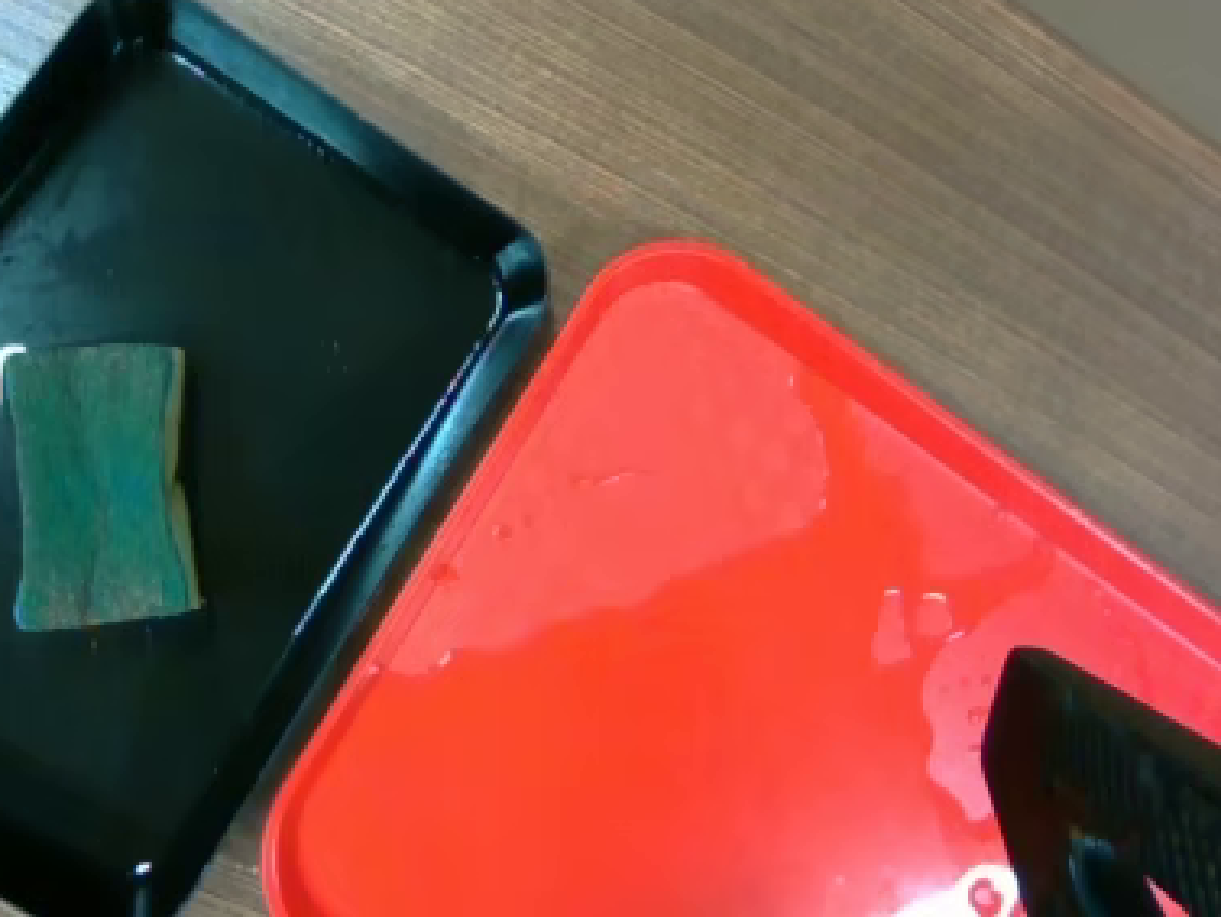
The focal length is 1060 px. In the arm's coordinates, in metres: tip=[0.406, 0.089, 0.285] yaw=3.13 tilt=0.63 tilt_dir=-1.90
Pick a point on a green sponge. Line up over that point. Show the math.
Green sponge: at (92, 396)
Where the gripper would land: (284, 536)
Error right in the image ≈ -0.066 m
Error up in the image ≈ 0.046 m
Image right, in the arm's axes = (cos(yaw), sin(yaw)) = (cos(3.13), sin(3.13)) = (-1.000, 0.012)
Image up, in the arm's axes = (-sin(yaw), cos(yaw)) = (-0.012, -1.000)
Move = error right * image right + error up * image up = -0.066 * (-1.000, 0.012) + 0.046 * (-0.012, -1.000) = (0.065, -0.047) m
New position = tip + move = (0.406, 0.089) + (0.065, -0.047) = (0.471, 0.042) m
Distance to move = sqrt(0.065^2 + (-0.047)^2) = 0.080 m
Lined up before the move (within 0.02 m)? 0.080 >= 0.02, so no
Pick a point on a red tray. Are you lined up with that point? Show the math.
Red tray: at (652, 724)
Where the gripper would land: (284, 536)
Error right in the image ≈ 0.142 m
Error up in the image ≈ -0.071 m
Image right, in the arm's axes = (cos(yaw), sin(yaw)) = (cos(3.13), sin(3.13)) = (-1.000, 0.012)
Image up, in the arm's axes = (-sin(yaw), cos(yaw)) = (-0.012, -1.000)
Move = error right * image right + error up * image up = 0.142 * (-1.000, 0.012) + (-0.071) * (-0.012, -1.000) = (-0.141, 0.073) m
New position = tip + move = (0.406, 0.089) + (-0.141, 0.073) = (0.265, 0.162) m
Distance to move = sqrt((-0.141)^2 + 0.073^2) = 0.159 m
Lined up (within 0.02 m)? 0.159 >= 0.02, so no
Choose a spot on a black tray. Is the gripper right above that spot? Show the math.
Black tray: at (186, 208)
Where the gripper would land: (284, 536)
Error right in the image ≈ -0.040 m
Error up in the image ≈ 0.119 m
Image right, in the arm's axes = (cos(yaw), sin(yaw)) = (cos(3.13), sin(3.13)) = (-1.000, 0.012)
Image up, in the arm's axes = (-sin(yaw), cos(yaw)) = (-0.012, -1.000)
Move = error right * image right + error up * image up = -0.040 * (-1.000, 0.012) + 0.119 * (-0.012, -1.000) = (0.039, -0.119) m
New position = tip + move = (0.406, 0.089) + (0.039, -0.119) = (0.445, -0.030) m
Distance to move = sqrt(0.039^2 + (-0.119)^2) = 0.125 m
Lined up (within 0.02 m)? 0.125 >= 0.02, so no
